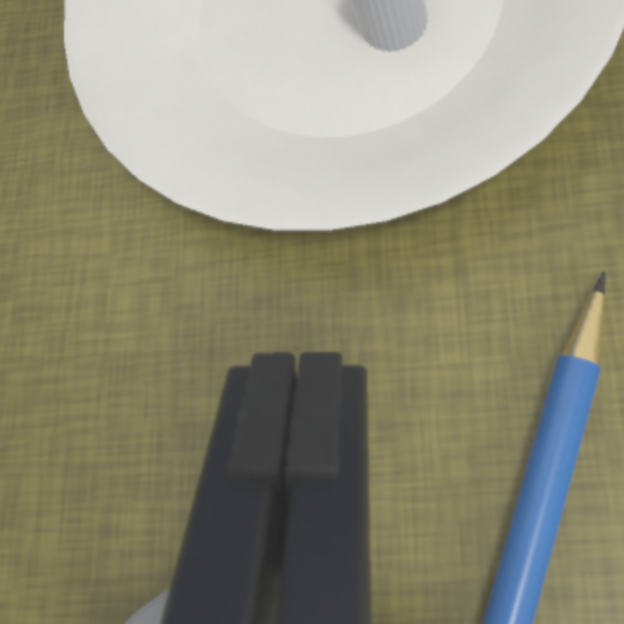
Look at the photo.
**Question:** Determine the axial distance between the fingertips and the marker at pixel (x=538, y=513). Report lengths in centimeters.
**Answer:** About 4.8 cm.

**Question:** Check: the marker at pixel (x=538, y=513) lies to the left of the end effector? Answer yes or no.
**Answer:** No.

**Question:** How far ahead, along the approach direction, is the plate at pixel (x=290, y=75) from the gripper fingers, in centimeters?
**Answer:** About 16.4 cm.

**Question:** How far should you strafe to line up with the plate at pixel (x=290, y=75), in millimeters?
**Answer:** 13 mm to the left.

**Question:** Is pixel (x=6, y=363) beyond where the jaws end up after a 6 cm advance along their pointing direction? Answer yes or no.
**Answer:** Yes.

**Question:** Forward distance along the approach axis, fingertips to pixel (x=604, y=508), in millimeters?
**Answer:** About 55 mm.

